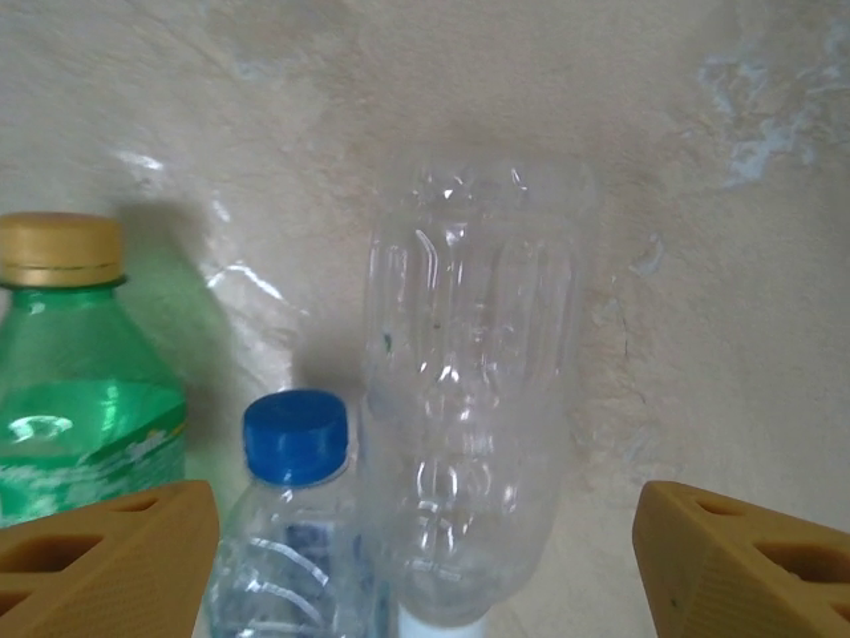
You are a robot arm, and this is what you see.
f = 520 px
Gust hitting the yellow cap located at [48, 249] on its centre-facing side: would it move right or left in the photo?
left
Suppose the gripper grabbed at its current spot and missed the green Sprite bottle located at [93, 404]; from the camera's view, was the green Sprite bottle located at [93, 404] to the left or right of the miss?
left
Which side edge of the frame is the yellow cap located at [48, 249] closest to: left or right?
left
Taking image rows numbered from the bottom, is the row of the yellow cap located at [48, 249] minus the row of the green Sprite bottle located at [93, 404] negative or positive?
positive
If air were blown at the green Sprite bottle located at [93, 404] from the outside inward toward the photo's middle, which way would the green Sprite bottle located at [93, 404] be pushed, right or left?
right
